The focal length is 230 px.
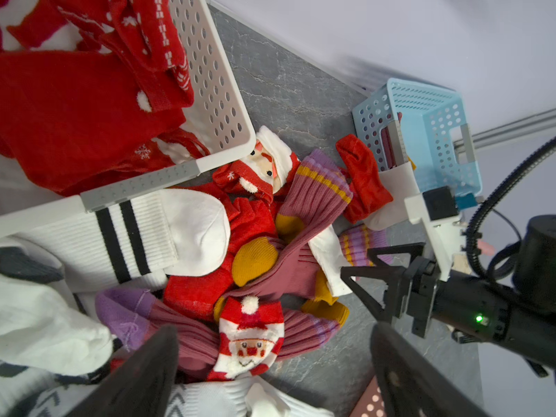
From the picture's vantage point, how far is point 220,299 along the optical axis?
24.2 centimetres

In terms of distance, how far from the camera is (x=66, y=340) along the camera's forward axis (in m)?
0.154

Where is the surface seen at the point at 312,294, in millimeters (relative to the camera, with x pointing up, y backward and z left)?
(-111, -326, -46)

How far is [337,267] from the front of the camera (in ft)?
1.052

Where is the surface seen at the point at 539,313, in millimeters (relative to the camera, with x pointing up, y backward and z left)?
(-78, -195, -207)

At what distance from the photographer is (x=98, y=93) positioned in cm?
16.8

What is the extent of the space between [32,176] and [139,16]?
0.438 feet

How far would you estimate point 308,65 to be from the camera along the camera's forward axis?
0.394 meters

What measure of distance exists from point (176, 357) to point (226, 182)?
20.1 centimetres

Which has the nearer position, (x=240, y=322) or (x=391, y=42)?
(x=240, y=322)

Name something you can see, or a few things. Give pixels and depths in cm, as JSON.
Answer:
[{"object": "Santa sock", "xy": [247, 339], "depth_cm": 24.2}]

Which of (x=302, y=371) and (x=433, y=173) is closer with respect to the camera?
(x=302, y=371)

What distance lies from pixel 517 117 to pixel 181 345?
876 mm

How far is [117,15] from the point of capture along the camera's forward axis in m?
0.163

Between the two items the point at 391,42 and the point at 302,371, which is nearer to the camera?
the point at 302,371

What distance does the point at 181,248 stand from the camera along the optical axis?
22.3cm

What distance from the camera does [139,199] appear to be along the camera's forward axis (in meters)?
0.212

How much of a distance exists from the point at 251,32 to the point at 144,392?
15.56 inches
